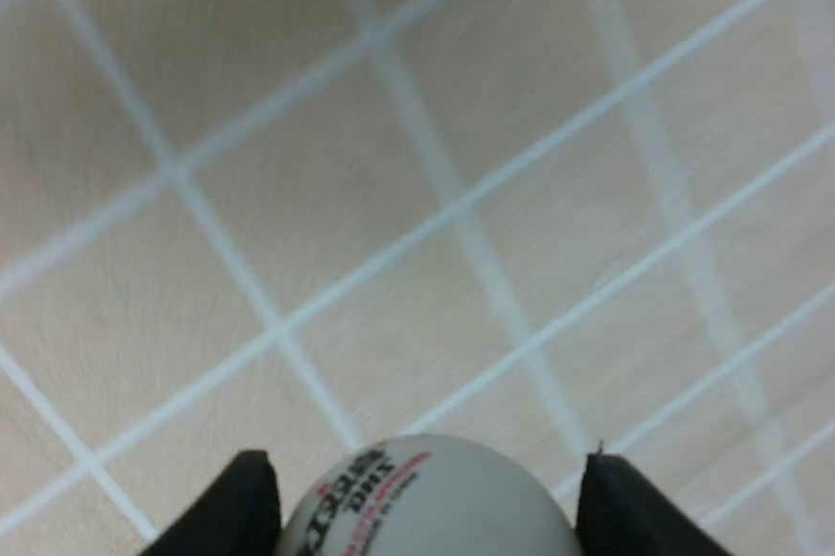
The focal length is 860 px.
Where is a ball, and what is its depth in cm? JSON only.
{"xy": [428, 547], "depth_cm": 8.8}
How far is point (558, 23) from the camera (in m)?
0.194
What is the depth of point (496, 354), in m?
0.211
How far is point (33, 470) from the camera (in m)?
0.183
